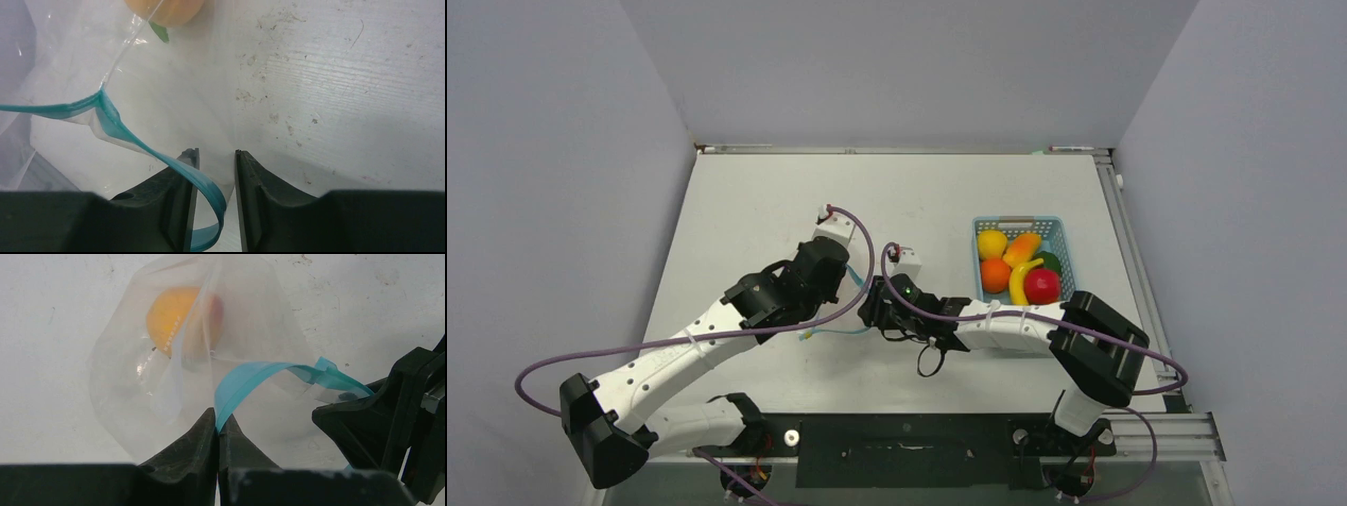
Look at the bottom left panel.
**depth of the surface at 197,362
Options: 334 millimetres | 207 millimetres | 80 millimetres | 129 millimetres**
334 millimetres

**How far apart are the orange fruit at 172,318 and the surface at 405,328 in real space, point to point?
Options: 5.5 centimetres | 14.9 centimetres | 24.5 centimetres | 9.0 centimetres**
24.5 centimetres

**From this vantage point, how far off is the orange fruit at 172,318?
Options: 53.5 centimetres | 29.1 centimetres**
29.1 centimetres

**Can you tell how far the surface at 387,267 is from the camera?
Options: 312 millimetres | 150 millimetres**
312 millimetres

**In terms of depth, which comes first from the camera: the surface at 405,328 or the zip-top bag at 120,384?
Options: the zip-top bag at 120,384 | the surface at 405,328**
the surface at 405,328

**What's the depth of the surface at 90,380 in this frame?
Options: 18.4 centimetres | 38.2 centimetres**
38.2 centimetres

